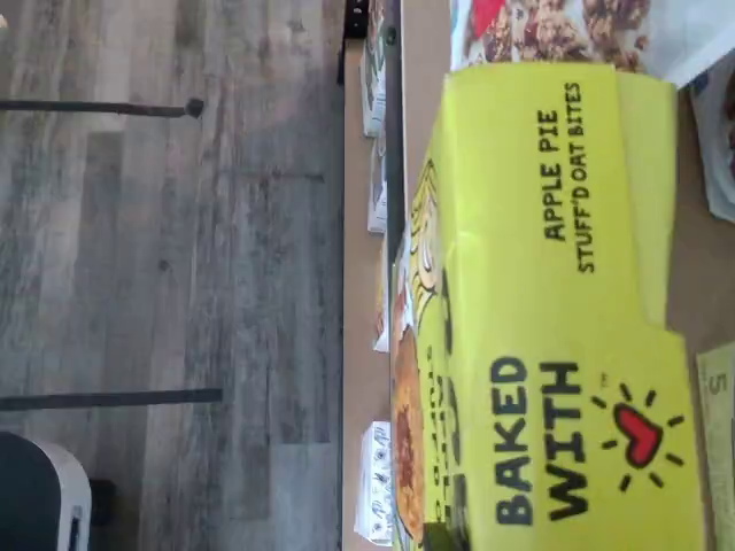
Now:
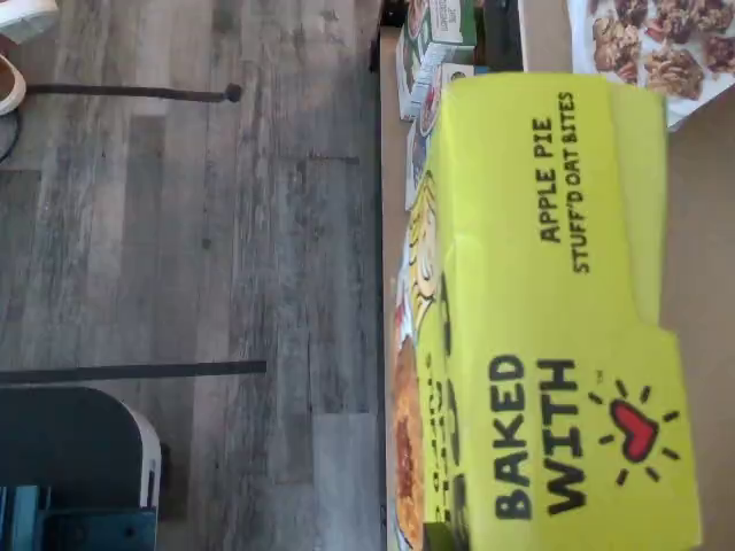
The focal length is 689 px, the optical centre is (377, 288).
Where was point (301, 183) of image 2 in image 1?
[263, 201]
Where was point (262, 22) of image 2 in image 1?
[226, 34]
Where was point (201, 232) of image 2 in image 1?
[158, 253]
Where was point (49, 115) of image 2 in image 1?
[5, 132]
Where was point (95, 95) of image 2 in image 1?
[53, 112]
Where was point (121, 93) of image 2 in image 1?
[79, 109]
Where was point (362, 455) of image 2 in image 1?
[321, 487]
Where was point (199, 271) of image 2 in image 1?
[155, 294]
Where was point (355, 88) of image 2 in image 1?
[322, 102]
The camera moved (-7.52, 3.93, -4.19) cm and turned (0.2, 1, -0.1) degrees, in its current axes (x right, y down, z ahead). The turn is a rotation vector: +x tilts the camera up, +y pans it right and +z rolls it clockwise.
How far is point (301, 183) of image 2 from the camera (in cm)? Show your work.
In image 1: (263, 201)
Lens distortion: small
Corrected for the turn = (263, 201) rotated by (-0.2, -1, 0.1) degrees = (251, 203)
Shift in x = 251 − 301 = -50 px
Pixels from centre = 251 − 377 = -126 px
Depth = (focal length × move right − pixels from centre × move ahead) ÷ shift = (689 × (-7.52) − (-126) × (-4.19)) ÷ (-50) = (-5181.28 − 527.94) ÷ (-50) = -5709.22 ÷ (-50) = 114.2 cm
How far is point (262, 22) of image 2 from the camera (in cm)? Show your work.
In image 1: (226, 34)
Lens distortion: small
Corrected for the turn = (226, 34) rotated by (-0.2, -1, 0.1) degrees = (214, 35)
Shift in x = 214 − 262 = -48 px
Pixels from centre = 214 − 377 = -163 px
Depth = (focal length × move right − pixels from centre × move ahead) ÷ shift = (689 × (-7.52) − (-163) × (-4.19)) ÷ (-48) = (-5181.28 − 682.97) ÷ (-48) = -5864.25 ÷ (-48) = 122.2 cm
